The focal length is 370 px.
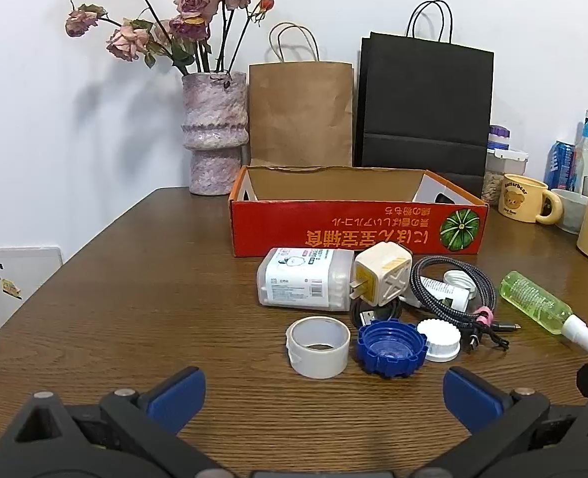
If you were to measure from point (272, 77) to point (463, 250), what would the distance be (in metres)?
0.496

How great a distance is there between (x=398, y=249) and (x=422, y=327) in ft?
0.232

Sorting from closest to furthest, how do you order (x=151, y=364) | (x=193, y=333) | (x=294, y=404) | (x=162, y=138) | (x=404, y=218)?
(x=294, y=404) < (x=151, y=364) < (x=193, y=333) < (x=404, y=218) < (x=162, y=138)

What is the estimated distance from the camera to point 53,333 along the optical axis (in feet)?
0.980

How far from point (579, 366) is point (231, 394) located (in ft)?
0.972

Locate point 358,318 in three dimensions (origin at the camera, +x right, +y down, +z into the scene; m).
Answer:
(0.055, 0.068, 0.315)

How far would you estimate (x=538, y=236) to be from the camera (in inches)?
21.92

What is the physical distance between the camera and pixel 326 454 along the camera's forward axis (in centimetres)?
19.3

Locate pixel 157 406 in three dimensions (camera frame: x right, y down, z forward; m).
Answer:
(-0.041, 0.048, 0.097)

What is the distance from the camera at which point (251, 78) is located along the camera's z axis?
28.16 inches

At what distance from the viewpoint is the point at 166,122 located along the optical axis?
30.95 inches

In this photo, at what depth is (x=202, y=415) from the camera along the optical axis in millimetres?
223

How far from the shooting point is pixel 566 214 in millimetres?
579

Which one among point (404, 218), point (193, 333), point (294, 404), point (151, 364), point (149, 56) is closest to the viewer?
point (294, 404)

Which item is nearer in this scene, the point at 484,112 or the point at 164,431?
the point at 164,431

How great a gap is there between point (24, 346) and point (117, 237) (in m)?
0.269

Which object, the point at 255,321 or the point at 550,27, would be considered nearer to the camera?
the point at 255,321

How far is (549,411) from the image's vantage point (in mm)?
72

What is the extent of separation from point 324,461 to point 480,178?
2.176 ft

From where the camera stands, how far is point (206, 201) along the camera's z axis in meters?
0.692

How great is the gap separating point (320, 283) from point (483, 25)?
75.2 centimetres

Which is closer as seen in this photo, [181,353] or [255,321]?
[181,353]

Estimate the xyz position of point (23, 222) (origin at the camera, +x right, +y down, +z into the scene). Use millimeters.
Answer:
(-787, -69, 878)
